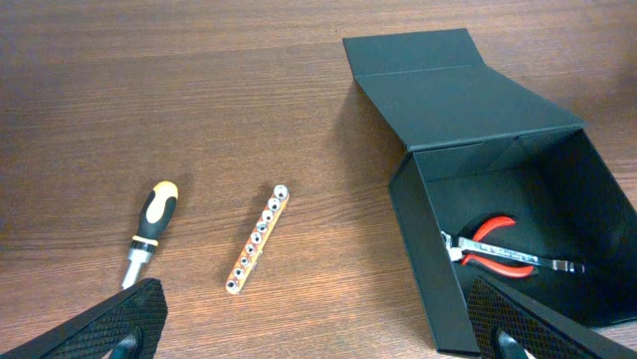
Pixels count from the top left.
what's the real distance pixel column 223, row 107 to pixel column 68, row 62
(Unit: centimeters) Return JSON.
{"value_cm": 22.7}

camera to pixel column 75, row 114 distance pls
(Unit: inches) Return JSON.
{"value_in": 15.7}

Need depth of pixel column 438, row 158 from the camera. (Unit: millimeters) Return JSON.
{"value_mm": 336}

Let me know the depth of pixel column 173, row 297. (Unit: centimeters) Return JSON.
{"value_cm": 31.6}

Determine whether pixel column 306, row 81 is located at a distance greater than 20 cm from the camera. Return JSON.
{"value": true}

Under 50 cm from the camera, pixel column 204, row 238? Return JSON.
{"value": true}

